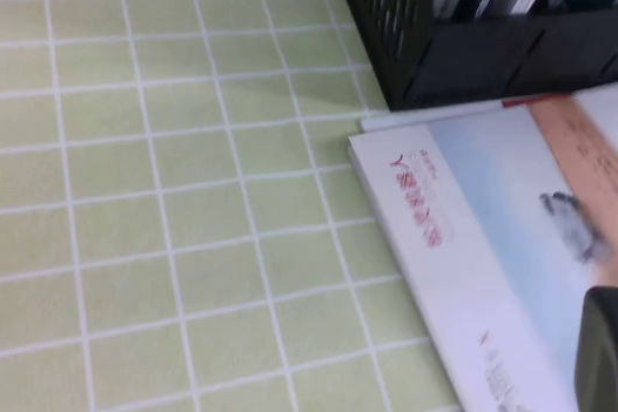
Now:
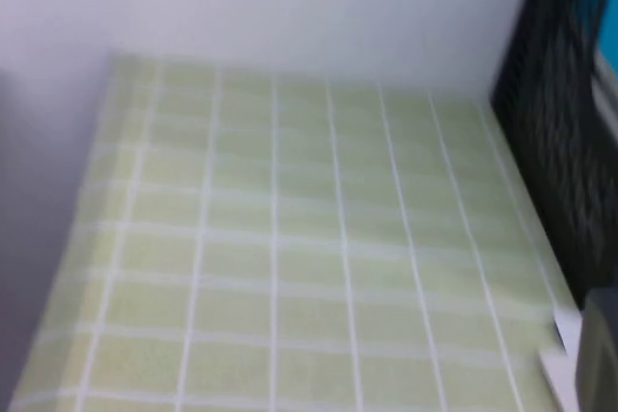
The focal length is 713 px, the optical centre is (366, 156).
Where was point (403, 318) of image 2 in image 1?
[209, 155]
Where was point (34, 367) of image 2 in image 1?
out of view
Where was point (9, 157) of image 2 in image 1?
out of view
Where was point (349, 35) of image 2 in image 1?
out of view
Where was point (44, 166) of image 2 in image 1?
out of view
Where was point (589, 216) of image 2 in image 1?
[393, 21]
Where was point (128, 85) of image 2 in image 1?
out of view
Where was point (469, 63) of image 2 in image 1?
out of view
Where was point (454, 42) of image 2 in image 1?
out of view
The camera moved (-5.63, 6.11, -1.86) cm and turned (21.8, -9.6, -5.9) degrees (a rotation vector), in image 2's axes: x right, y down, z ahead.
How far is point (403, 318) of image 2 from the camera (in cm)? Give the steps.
In image 1: (209, 155)
Lens distortion: small
Without the rotation = (209, 155) rotated by (-21.8, 9.6, 5.9) degrees = (312, 425)
Parallax in y = 425 - 318 = 107 px
Pixels from centre = 425 - 156 = 269 px
Depth = (focal length * move down - pixels from centre * move ahead) / parallax = (713 * 6.11 - 269 * (-1.86)) / 107 = (4356.43 - (-500.34)) / 107 = 4856.77 / 107 = 45.4 cm
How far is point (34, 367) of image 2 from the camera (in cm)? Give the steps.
In image 1: out of view, so can't triangulate
Estimated depth: about 37.8 cm
